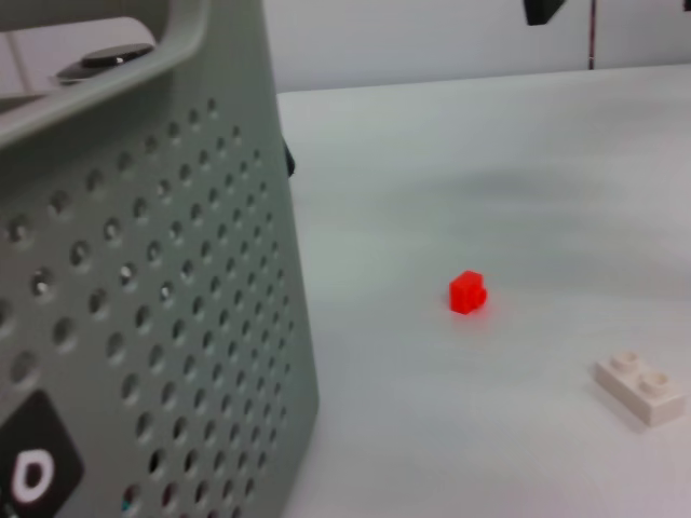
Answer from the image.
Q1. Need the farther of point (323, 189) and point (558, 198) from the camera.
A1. point (323, 189)

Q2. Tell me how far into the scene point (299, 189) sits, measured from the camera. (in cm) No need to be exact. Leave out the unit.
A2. 51

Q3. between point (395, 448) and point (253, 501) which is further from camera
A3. point (395, 448)

